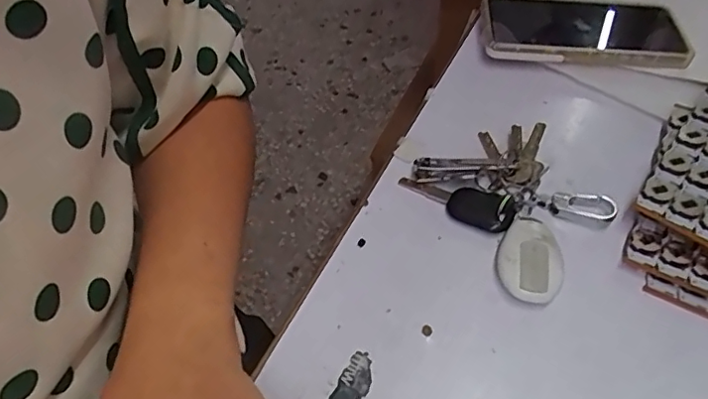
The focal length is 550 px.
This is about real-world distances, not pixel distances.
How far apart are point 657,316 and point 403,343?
0.15 m

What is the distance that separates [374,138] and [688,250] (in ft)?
3.90

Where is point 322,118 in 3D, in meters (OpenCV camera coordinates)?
(-0.087, -0.224, 1.526)

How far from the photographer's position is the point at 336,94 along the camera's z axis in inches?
64.31

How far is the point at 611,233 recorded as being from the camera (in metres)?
0.35

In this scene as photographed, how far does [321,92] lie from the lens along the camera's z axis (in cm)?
164.3

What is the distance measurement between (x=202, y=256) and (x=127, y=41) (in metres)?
0.12

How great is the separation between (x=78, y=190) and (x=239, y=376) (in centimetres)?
11.5

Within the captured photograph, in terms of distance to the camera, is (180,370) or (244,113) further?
(244,113)

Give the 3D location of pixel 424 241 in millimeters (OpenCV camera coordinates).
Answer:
(46, 27, 355)

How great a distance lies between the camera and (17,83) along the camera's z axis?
0.21m

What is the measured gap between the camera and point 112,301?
0.905 feet

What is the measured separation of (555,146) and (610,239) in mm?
91

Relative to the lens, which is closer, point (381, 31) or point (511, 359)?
point (511, 359)

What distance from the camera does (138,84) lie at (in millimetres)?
319

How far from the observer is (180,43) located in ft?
1.01

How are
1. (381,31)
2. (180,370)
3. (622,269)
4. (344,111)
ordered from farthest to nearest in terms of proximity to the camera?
(381,31)
(344,111)
(622,269)
(180,370)

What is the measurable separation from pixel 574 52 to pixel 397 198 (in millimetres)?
198

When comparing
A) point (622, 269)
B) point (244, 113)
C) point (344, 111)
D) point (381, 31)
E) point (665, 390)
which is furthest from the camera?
point (381, 31)

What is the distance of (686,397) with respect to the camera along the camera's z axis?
0.29 metres

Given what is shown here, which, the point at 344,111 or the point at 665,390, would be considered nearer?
the point at 665,390

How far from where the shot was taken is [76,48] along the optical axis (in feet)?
0.77

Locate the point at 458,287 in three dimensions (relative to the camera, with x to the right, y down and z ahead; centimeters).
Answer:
(6.3, 5.3, 33.0)
